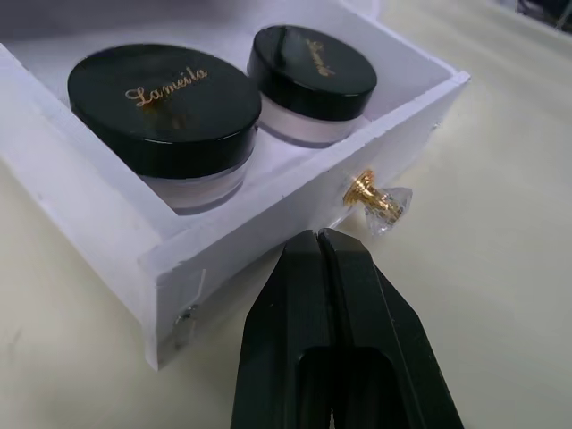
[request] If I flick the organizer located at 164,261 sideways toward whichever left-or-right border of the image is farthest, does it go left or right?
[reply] right
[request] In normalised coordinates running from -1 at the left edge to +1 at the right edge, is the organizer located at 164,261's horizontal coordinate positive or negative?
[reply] negative
